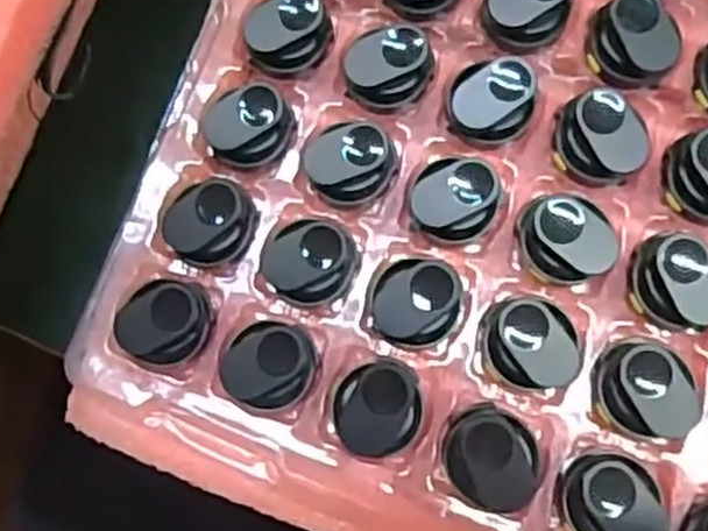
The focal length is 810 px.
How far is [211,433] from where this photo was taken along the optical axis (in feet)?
0.893

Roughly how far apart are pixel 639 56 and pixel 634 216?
0.052 metres

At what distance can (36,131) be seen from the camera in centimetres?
30.9

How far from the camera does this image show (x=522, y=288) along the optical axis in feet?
0.871

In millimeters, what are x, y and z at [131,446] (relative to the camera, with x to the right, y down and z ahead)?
(-76, 60, 275)

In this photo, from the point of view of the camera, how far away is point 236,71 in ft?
0.914

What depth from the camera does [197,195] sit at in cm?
26.2

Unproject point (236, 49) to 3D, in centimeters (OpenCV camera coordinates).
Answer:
(-4.2, -7.7, 28.0)

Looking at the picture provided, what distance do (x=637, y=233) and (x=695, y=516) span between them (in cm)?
8.7

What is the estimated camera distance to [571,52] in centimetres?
28.6

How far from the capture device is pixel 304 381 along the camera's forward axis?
0.265 m

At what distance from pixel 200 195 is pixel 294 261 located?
0.123ft

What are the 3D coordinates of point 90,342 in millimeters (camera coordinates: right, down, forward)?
(-90, 26, 274)

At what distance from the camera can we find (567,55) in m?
0.286

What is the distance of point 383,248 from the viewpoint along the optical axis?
0.890 ft
